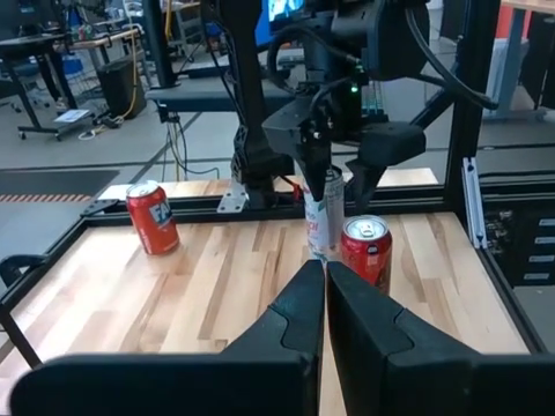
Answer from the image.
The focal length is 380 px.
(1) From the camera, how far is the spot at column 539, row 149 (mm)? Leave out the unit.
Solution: 2687
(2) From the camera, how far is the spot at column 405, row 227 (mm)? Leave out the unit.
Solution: 652
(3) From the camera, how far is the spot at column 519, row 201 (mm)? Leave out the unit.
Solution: 641
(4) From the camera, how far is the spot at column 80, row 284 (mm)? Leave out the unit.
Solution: 621
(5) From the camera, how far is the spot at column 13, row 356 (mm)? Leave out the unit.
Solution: 507
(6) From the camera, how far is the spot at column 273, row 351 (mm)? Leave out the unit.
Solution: 57
